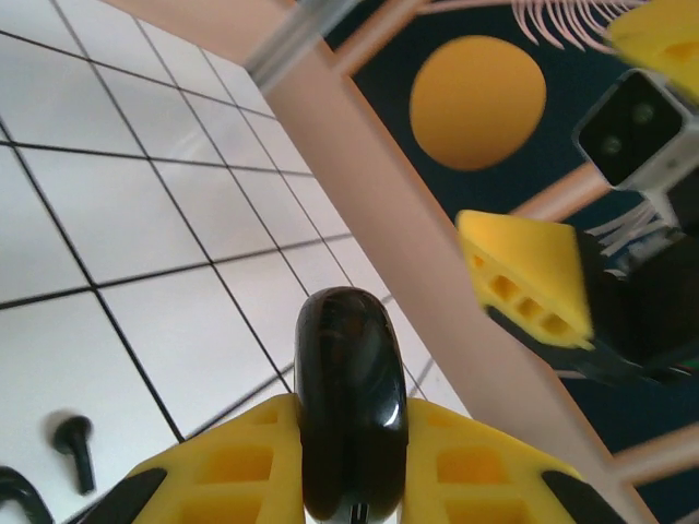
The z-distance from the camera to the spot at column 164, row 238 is 30.8 cm.
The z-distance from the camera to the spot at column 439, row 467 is 6.8 cm.
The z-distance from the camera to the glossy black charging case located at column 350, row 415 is 6.9 cm.
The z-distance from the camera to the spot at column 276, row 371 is 32.3 cm.
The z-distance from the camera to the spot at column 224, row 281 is 33.3 cm.
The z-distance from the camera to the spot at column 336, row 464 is 6.9 cm.
